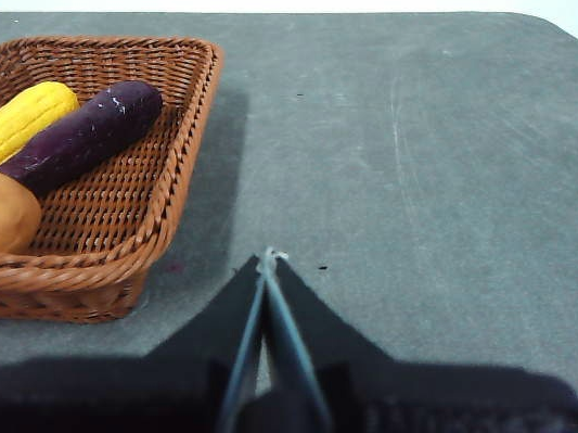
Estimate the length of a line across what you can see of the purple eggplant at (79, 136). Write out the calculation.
Physical size ≈ 3.9 cm
Edges: (66, 115), (98, 164)
Apparent size = √((98 - 66)² + (164 - 115)²) = 59 px
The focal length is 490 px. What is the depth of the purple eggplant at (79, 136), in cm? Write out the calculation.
Distance = focal length · physical size / apparent size = 490 · 3.9 / 59 = 32.4 cm
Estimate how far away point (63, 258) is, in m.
0.208
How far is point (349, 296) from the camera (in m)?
0.274
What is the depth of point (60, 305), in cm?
23.3
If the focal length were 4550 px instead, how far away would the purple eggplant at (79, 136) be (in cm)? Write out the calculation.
Distance = focal length · physical size / apparent size = 4550 · 3.9 / 59 = 300.8 cm
